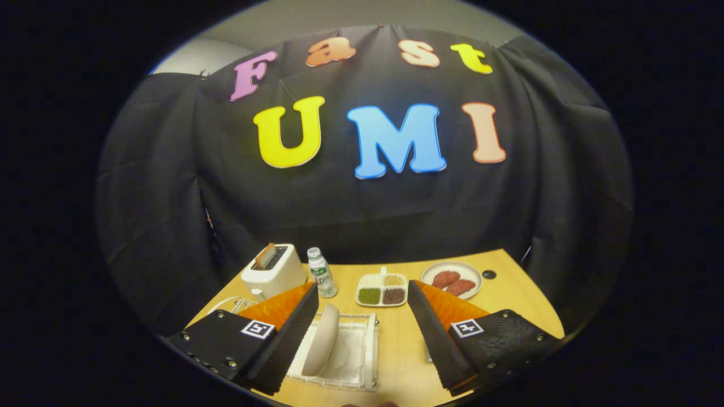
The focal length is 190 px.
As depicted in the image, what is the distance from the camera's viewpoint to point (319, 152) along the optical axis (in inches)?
24.08

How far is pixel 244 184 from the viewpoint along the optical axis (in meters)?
0.649

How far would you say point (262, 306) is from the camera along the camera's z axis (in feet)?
0.300

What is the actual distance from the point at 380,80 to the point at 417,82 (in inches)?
5.44

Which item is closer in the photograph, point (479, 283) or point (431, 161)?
point (479, 283)

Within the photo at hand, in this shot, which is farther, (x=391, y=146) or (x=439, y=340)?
(x=391, y=146)

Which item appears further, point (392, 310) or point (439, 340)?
point (392, 310)

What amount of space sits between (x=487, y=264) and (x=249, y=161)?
1.039 metres

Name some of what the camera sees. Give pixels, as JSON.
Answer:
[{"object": "table", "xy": [512, 299]}]

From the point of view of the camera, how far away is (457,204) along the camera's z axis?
66.0 centimetres

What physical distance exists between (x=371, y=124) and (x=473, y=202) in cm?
51.3

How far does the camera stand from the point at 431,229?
2.282 ft

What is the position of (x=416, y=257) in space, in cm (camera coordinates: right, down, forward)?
(20.6, 22.4, 73.8)

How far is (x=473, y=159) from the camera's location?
0.598 meters

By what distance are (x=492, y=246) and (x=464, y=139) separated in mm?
561

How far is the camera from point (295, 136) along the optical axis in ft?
1.943

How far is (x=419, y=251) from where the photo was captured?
0.729m

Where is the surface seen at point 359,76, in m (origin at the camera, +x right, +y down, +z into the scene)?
(-0.028, -0.572, 0.509)
